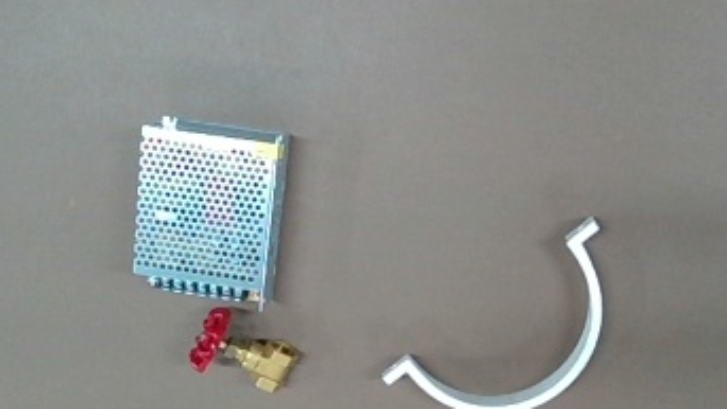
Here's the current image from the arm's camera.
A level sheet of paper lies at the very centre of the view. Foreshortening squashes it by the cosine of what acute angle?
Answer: 11 degrees
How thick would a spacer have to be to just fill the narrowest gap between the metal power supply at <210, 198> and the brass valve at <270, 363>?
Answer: 1.3 inches
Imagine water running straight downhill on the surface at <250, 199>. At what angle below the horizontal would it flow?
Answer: 2 degrees
